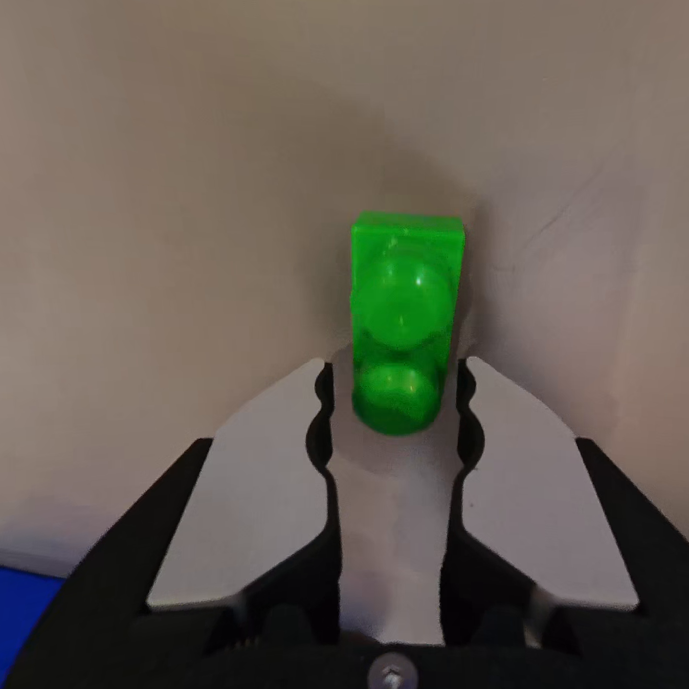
distance camera the spot at pixel <132, 537>
7.2 centimeters
What distance separates the spot at pixel <361, 605> from the camera?
25.0 centimeters
Which is further off, the spot at pixel <161, 589> or the spot at pixel <171, 67>?
the spot at pixel <171, 67>
Of the two, the spot at pixel <495, 30> and the spot at pixel <256, 462>, which one is farther back?
the spot at pixel <495, 30>
The spot at pixel <256, 462> from the spot at pixel <161, 589>, distance?
2.8 centimeters
Can you tell how far the spot at pixel <82, 21> is from the camera?
12.6 centimeters
